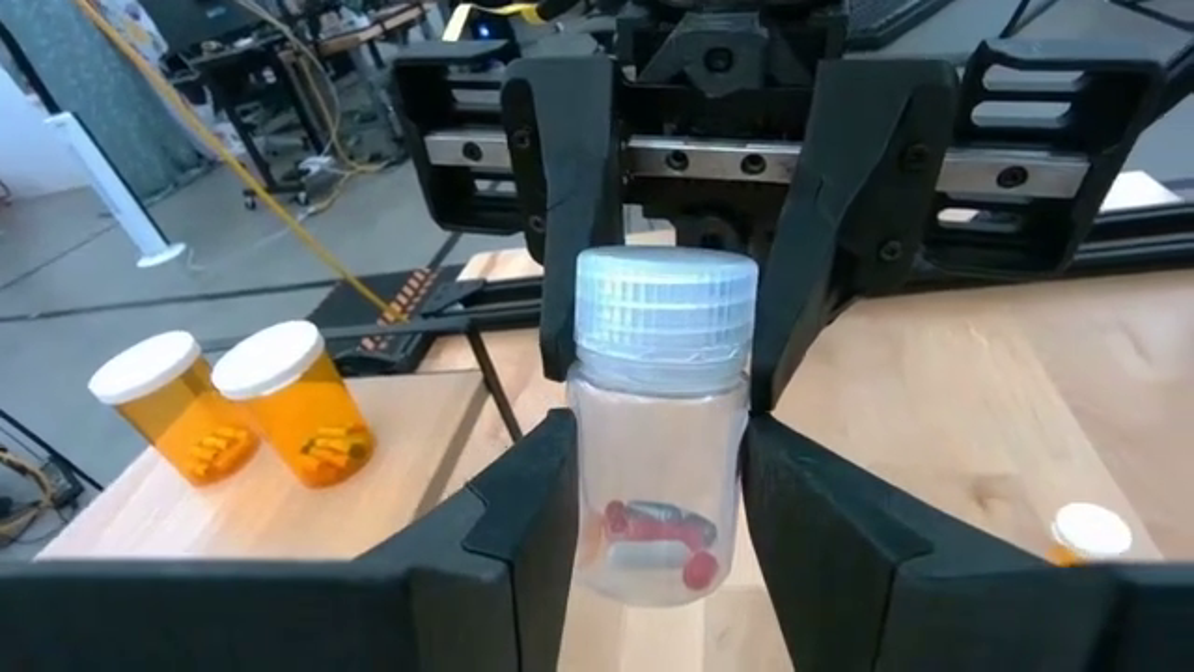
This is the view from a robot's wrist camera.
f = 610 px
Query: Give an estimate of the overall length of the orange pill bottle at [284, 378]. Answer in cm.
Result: approx. 7.5 cm
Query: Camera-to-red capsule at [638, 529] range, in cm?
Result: approx. 10.5 cm
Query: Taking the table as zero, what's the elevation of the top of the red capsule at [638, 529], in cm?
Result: approx. 24.1 cm
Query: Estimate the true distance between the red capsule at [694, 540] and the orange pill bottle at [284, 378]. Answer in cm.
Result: approx. 20.0 cm
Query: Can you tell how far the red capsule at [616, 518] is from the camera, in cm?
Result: approx. 10.6 cm
